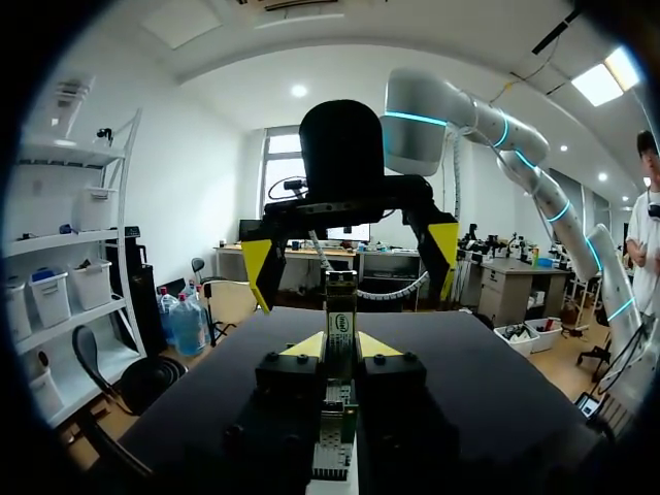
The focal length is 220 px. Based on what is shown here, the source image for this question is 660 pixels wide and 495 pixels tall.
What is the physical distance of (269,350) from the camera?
1.345 ft

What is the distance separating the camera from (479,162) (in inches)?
99.96

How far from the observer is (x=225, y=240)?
2.700m

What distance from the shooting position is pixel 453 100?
0.743ft

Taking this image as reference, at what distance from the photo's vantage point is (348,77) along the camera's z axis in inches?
67.45

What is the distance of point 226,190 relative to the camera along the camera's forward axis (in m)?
2.707

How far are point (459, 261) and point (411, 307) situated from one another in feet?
2.902

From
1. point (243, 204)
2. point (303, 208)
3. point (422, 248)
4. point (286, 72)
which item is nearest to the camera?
point (422, 248)

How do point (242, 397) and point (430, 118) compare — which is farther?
point (242, 397)

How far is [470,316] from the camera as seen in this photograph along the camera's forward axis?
23.02 inches

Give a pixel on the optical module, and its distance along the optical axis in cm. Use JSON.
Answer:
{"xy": [340, 332], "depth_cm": 11.4}

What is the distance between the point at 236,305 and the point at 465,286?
231.4 centimetres

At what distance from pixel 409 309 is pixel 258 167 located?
10.133 feet

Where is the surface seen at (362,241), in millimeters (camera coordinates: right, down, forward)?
(290, -135, 2818)

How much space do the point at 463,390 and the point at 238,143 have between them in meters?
3.635

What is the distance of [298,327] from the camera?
0.527 m

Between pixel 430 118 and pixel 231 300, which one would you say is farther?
pixel 231 300

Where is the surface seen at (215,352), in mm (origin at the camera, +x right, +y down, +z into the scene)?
(-263, 210, 366)
